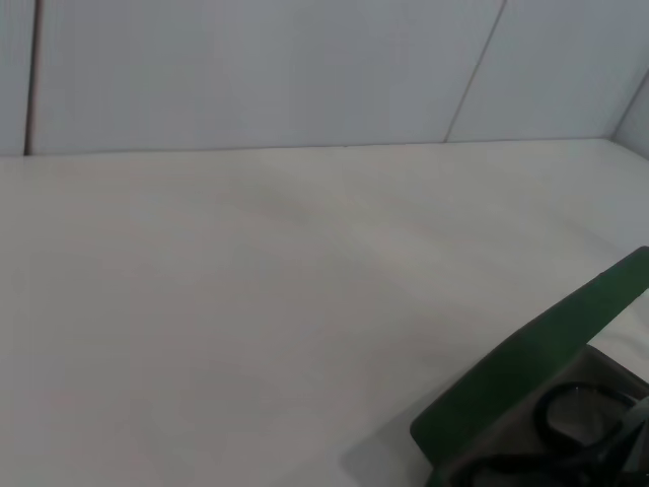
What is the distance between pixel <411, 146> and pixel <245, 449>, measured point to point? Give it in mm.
412 mm

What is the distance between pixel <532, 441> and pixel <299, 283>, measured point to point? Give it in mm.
137 mm

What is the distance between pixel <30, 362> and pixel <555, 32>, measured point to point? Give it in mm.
576 mm

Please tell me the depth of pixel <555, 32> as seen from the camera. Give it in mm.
620 mm

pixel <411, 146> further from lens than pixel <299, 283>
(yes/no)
yes

